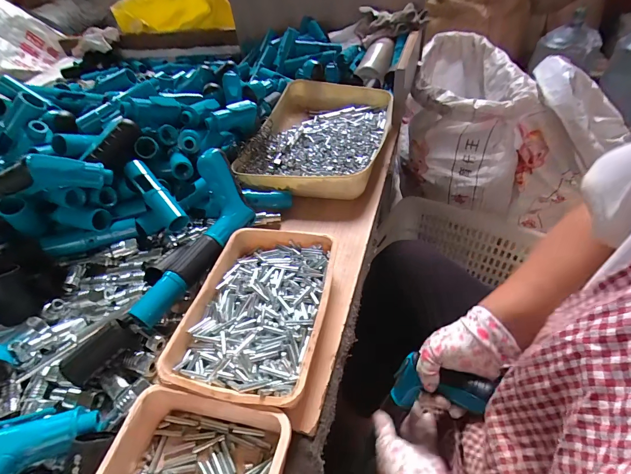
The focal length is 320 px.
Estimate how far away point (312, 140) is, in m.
0.59
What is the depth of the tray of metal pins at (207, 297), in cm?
35.5
